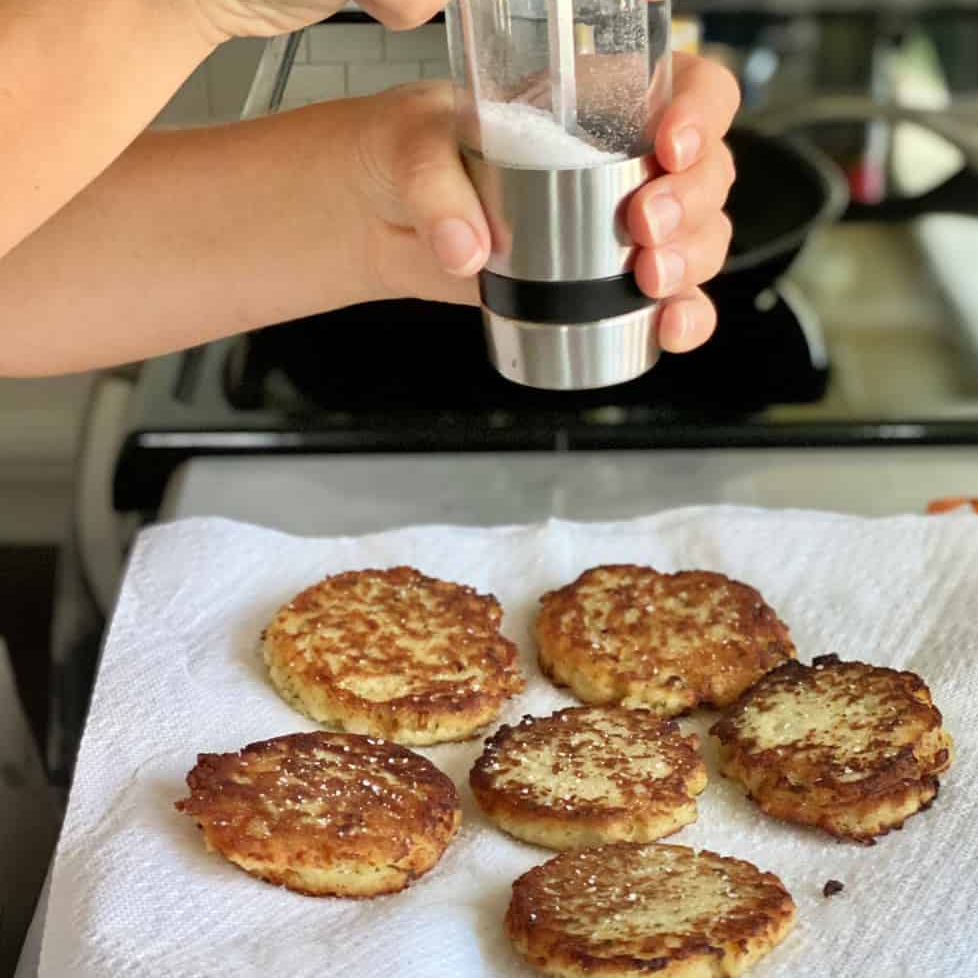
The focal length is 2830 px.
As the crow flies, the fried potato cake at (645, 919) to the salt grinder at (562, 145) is 21cm.
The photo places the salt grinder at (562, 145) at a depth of 78cm.
